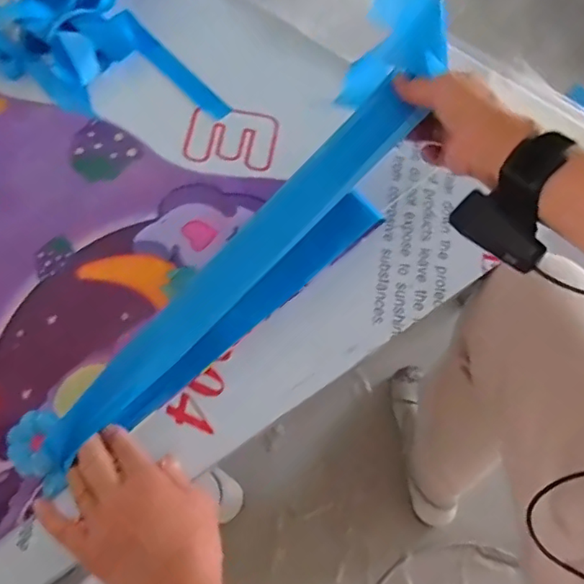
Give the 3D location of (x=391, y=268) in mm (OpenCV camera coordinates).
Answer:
(96, -23, 535)

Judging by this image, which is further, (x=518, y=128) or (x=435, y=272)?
(x=435, y=272)

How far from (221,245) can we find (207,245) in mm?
13

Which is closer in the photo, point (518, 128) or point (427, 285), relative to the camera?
point (518, 128)

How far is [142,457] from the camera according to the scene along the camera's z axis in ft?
1.429

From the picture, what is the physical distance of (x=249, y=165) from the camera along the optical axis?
1.879ft

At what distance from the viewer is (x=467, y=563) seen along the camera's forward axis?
2.783ft

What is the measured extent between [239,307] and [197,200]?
113 millimetres

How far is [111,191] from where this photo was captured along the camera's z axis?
55.7 centimetres

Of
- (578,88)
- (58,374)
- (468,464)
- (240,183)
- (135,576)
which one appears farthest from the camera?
(578,88)

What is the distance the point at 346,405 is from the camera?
93.8cm

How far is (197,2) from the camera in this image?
0.649 m

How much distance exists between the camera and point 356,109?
505 millimetres

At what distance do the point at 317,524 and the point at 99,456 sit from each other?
1.761ft

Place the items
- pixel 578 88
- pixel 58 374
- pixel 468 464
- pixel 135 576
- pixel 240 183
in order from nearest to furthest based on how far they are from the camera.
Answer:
pixel 135 576, pixel 58 374, pixel 240 183, pixel 468 464, pixel 578 88

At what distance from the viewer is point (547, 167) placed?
0.379 m

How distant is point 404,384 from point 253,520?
12.52 inches

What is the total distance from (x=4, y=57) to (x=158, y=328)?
345 mm

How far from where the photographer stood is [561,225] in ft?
1.246

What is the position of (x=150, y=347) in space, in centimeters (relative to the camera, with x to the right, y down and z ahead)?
(-12.9, 5.1, 51.6)

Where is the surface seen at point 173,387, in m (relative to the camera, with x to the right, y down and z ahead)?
(-0.111, 0.090, 0.529)

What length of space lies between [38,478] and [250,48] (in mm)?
495
